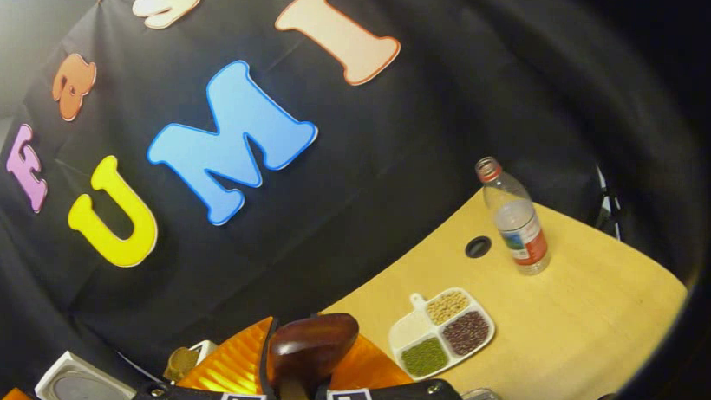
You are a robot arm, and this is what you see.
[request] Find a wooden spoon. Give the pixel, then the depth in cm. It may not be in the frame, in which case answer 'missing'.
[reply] (311, 342), 8.1 centimeters
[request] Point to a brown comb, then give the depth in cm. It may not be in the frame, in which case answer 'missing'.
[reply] missing
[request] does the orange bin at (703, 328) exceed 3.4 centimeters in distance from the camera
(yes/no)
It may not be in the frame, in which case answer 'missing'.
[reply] missing
